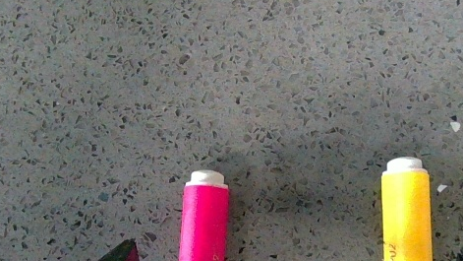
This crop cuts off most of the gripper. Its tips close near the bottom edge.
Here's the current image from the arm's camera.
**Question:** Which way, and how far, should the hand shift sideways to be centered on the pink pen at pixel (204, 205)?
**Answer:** left 0.026 meters

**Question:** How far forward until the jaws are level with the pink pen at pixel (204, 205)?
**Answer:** 0.027 meters

